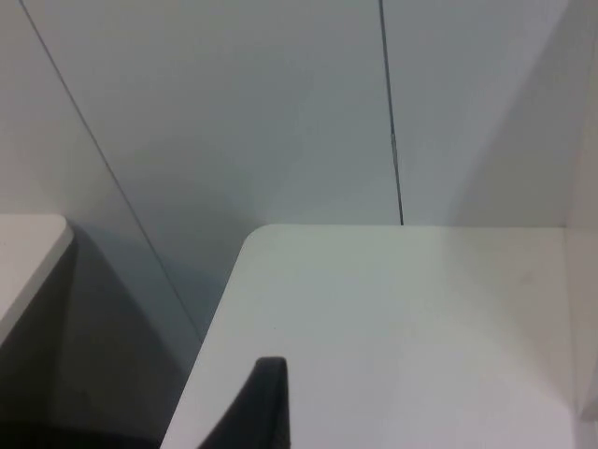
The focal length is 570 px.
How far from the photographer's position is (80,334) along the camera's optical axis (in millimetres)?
1152

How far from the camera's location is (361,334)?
65.0 cm

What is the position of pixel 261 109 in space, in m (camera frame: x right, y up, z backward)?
(-0.049, 0.147, -0.672)

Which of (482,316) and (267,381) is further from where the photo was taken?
(482,316)

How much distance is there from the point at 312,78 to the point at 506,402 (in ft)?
1.27

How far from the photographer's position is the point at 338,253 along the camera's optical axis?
752 millimetres

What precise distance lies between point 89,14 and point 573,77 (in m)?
0.51

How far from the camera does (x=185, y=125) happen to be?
0.71 meters

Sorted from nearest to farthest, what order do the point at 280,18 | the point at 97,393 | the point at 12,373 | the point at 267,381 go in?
the point at 267,381 < the point at 280,18 < the point at 12,373 < the point at 97,393

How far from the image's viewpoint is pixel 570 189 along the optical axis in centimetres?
66.2

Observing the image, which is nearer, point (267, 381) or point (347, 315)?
point (267, 381)

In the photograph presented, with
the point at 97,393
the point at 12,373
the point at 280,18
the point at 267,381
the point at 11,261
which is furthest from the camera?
the point at 97,393

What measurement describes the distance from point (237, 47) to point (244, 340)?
33.0 cm

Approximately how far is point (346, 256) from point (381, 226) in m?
0.07

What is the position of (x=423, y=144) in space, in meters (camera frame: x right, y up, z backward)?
(0.139, 0.104, -0.660)

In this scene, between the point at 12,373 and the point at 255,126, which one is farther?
the point at 12,373

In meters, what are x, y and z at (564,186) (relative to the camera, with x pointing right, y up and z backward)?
(0.300, 0.055, -0.662)

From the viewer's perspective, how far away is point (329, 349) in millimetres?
643

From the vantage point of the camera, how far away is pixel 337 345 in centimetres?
64.4

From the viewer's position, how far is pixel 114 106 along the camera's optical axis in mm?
714

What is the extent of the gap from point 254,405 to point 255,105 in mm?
603

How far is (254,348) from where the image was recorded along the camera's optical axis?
662 mm

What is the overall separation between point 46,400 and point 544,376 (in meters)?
1.09
